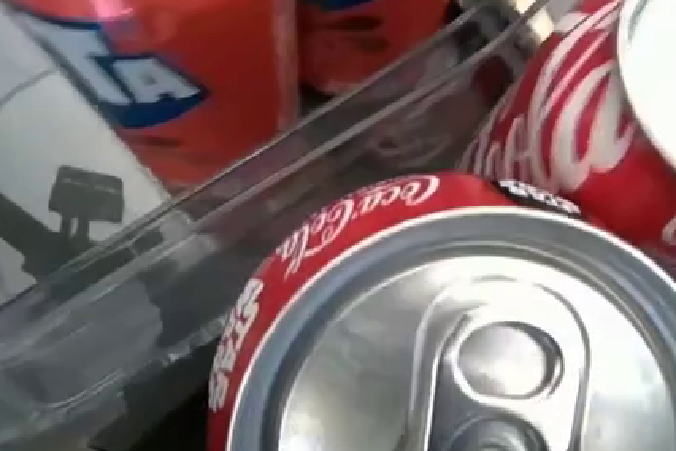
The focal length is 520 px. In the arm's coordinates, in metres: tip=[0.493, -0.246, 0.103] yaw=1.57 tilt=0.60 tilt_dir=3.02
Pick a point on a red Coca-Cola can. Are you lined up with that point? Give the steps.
Red Coca-Cola can: at (480, 394)
Going straight down, the gripper lands at: (408, 354)
Error right in the picture: about 0.000 m
Error up in the picture: about -0.008 m
Picture right, in the arm's axes = (cos(yaw), sin(yaw)) = (cos(1.57), sin(1.57)) = (0.001, 1.000)
Picture up, in the arm's axes = (-sin(yaw), cos(yaw)) = (-1.000, 0.001)
Move = error right * picture right + error up * picture up = 0.000 * (0.001, 1.000) + (-0.008) * (-1.000, 0.001) = (0.008, 0.000) m
New position = tip + move = (0.493, -0.246) + (0.008, 0.000) = (0.501, -0.246) m
Distance to move = sqrt(0.008^2 + 0.000^2) = 0.008 m
Lined up (within 0.02 m)? 0.008 < 0.02, so yes
